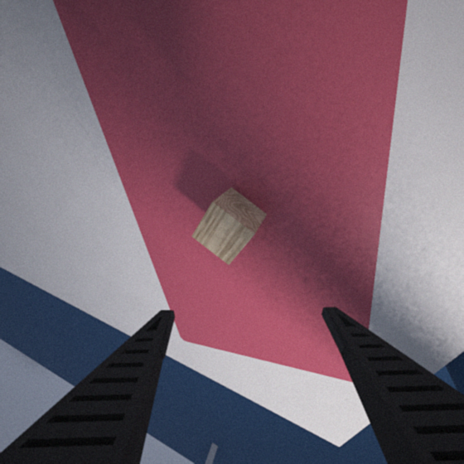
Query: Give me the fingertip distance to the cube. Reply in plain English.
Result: My estimate: 115 millimetres.
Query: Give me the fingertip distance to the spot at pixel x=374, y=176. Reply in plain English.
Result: My estimate: 169 millimetres.
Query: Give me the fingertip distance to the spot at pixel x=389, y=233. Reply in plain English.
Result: My estimate: 180 millimetres.
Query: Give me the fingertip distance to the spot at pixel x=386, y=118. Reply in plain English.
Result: My estimate: 182 millimetres.
